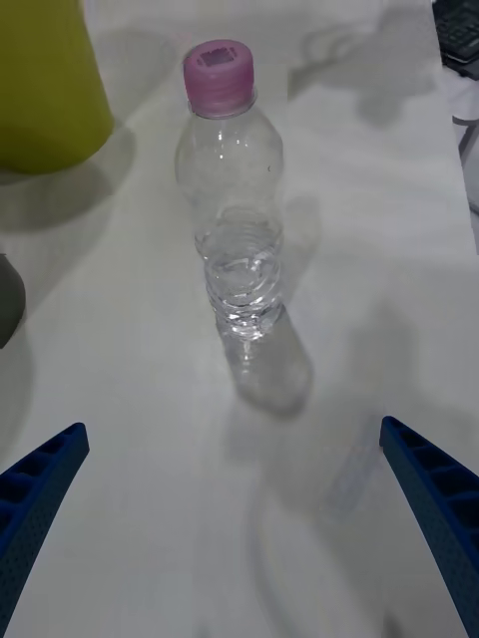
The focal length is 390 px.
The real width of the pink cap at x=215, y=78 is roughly 3.2 centimetres.
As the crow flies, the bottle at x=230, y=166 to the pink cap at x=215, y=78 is 4.1 centimetres.
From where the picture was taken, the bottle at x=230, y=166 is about 20.1 centimetres away.
